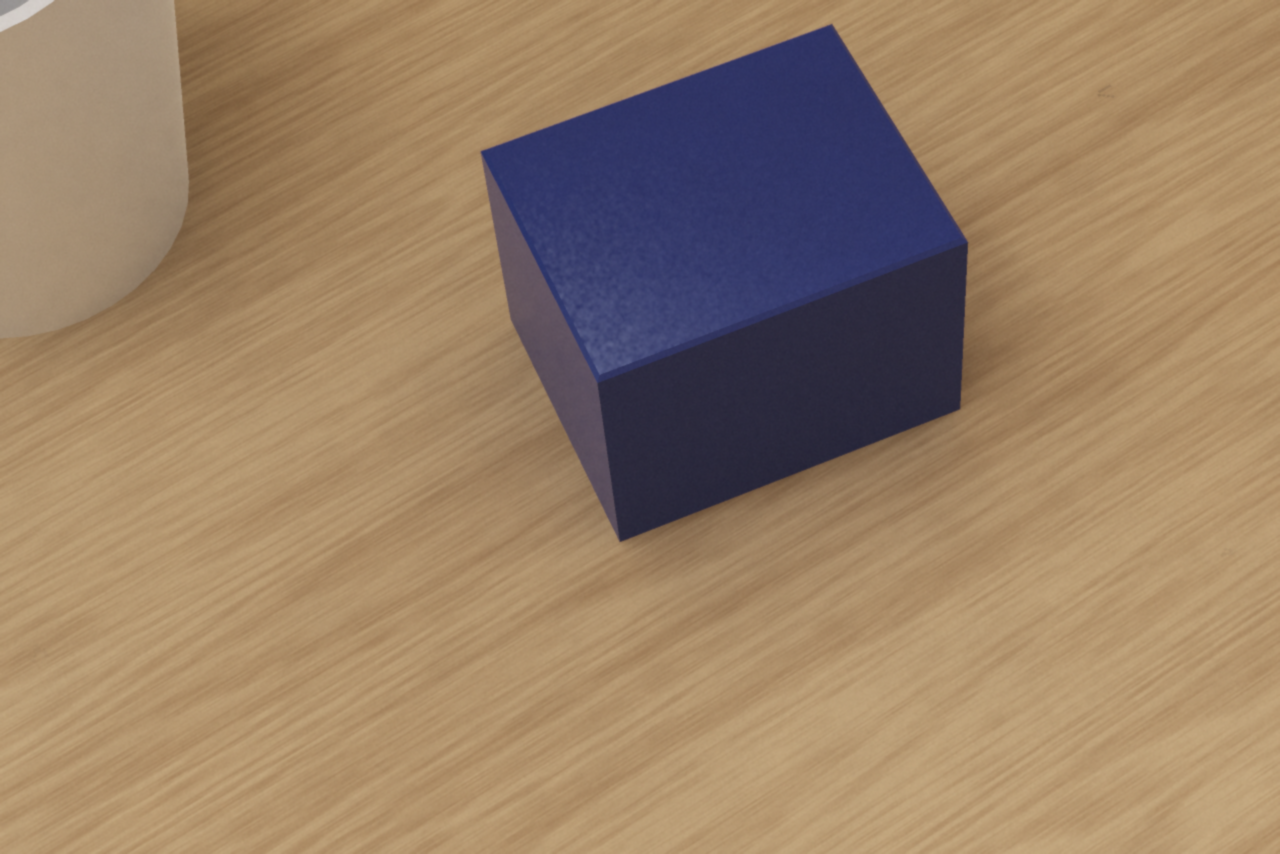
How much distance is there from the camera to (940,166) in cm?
53.4

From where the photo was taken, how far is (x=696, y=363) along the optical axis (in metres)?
0.457

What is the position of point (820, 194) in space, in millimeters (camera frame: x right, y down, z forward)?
(30, -39, 468)

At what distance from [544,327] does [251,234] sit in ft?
0.266

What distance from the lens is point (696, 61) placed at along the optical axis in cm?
55.3

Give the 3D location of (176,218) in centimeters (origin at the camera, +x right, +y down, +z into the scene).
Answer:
(-8.8, -4.0, 53.3)

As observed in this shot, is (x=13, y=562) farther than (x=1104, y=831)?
Yes

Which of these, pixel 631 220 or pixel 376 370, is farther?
pixel 376 370

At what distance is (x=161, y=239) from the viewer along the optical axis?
529 millimetres

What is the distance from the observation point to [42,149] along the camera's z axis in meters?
0.477

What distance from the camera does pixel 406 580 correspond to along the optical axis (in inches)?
19.30

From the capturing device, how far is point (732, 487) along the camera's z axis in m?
0.491

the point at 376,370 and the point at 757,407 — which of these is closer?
the point at 757,407

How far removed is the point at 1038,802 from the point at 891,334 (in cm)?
8.2

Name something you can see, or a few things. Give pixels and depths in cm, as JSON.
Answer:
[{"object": "box", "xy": [730, 278], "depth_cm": 45.9}]

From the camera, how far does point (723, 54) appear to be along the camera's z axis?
553 millimetres

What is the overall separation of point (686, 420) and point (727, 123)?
2.04 inches
